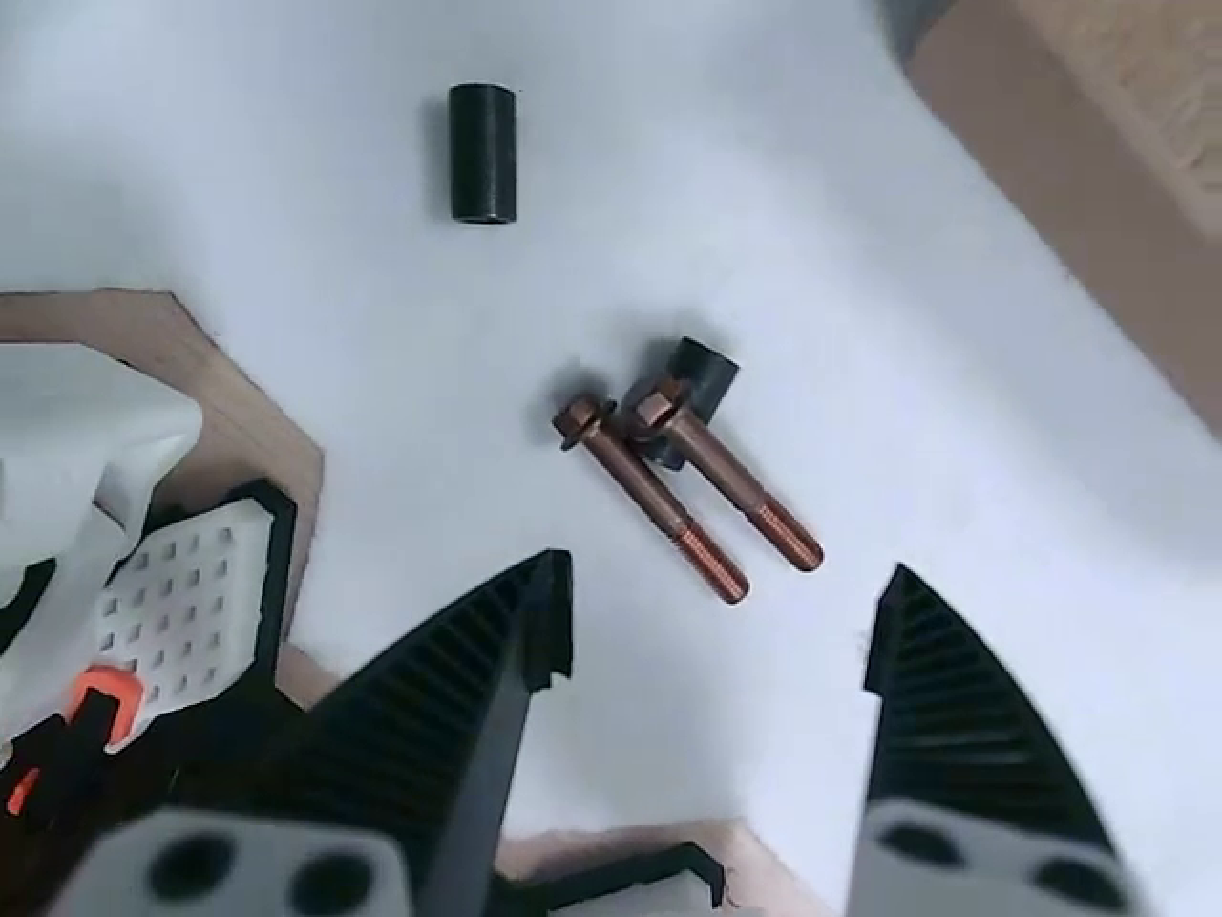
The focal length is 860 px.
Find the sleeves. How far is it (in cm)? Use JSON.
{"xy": [487, 151], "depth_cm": 21.8}
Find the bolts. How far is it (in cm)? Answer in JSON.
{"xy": [659, 501], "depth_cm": 23.0}
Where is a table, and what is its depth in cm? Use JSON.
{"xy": [802, 172], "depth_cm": 22.5}
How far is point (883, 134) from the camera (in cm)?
22.3
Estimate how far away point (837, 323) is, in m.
0.231
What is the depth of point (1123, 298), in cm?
21.8
